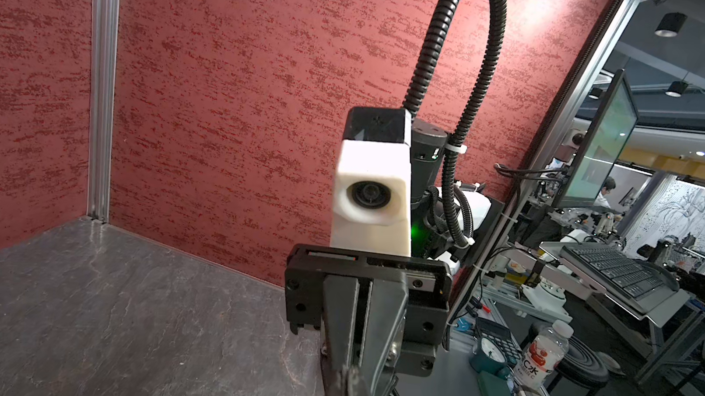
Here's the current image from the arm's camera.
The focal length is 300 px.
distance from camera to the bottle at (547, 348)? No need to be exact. It's roughly 28 inches from the lens.
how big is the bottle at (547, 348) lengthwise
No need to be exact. Around 7 inches, longest side.
